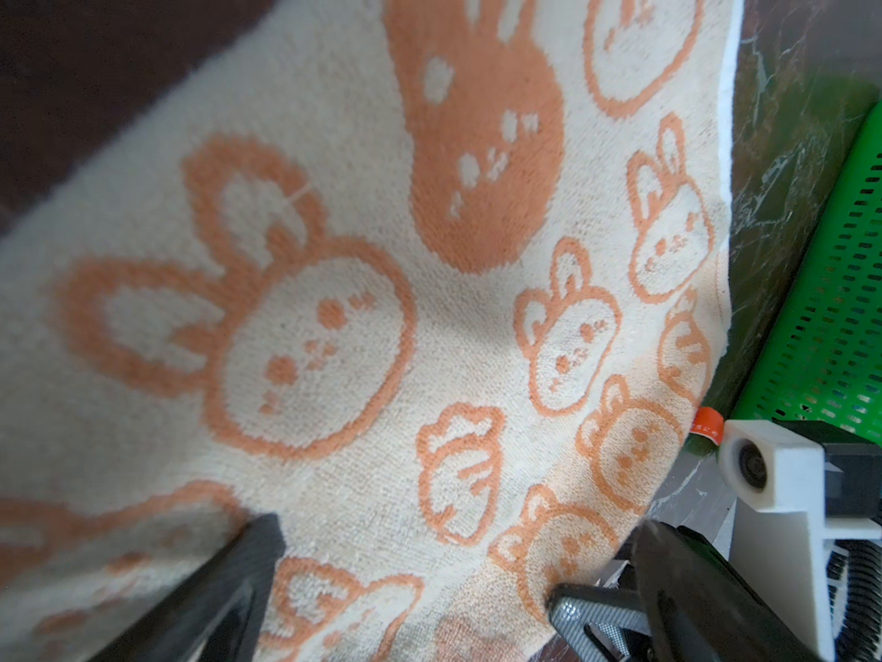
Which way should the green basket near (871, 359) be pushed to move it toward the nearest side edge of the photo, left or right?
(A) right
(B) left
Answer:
(A)
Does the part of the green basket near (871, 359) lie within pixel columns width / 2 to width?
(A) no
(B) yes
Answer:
(B)
